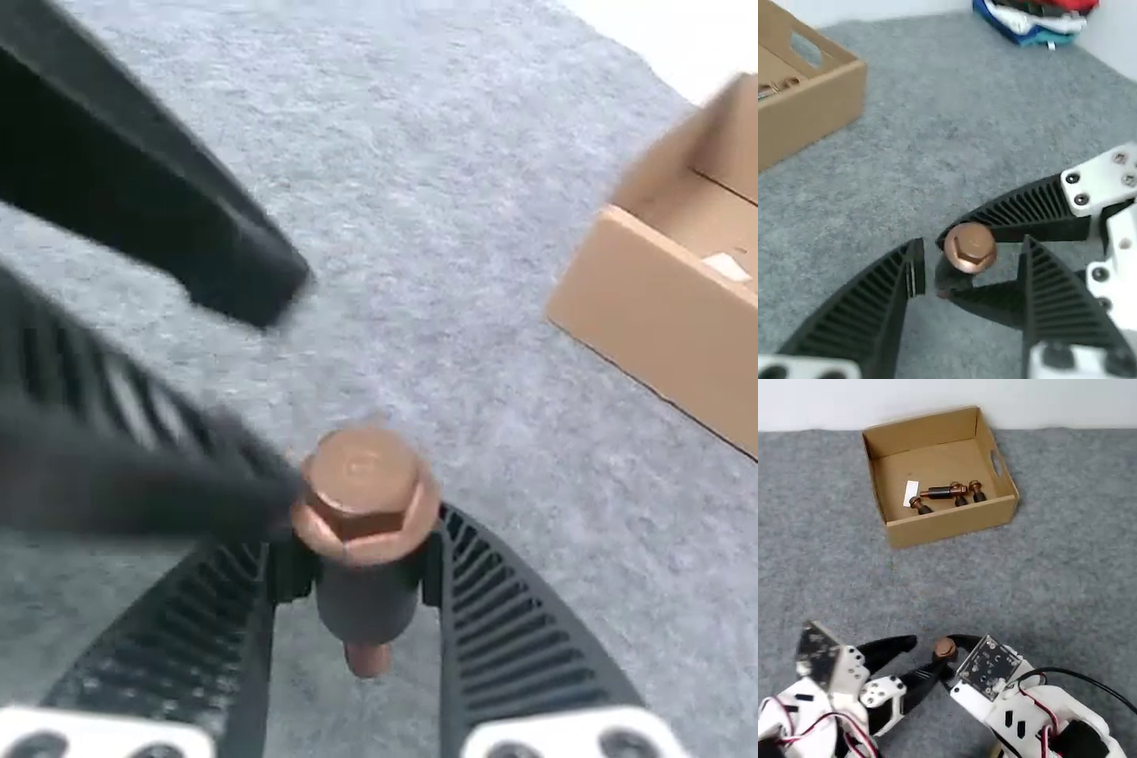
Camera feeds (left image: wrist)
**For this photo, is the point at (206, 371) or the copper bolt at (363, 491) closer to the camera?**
The copper bolt at (363, 491).

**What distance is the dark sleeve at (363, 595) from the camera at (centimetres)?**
~11.2 cm.

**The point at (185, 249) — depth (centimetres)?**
~10.4 cm.

